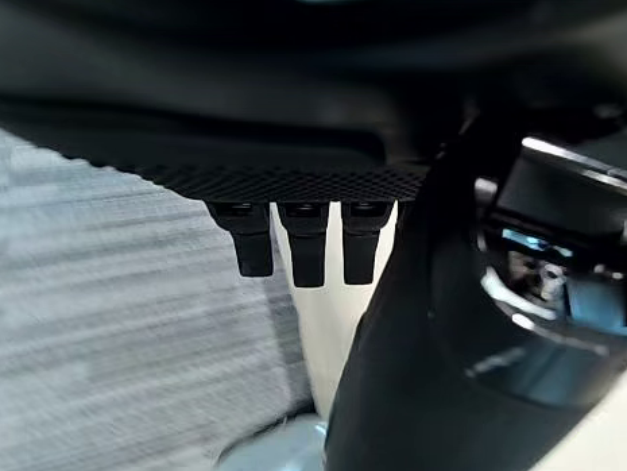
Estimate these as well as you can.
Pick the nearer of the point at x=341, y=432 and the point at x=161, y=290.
the point at x=341, y=432
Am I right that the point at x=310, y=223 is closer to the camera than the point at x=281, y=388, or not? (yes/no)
yes
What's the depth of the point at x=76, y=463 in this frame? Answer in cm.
approximately 60.2 cm
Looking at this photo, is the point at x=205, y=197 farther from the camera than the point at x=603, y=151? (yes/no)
yes
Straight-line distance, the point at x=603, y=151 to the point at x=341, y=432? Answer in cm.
approximately 7.2 cm
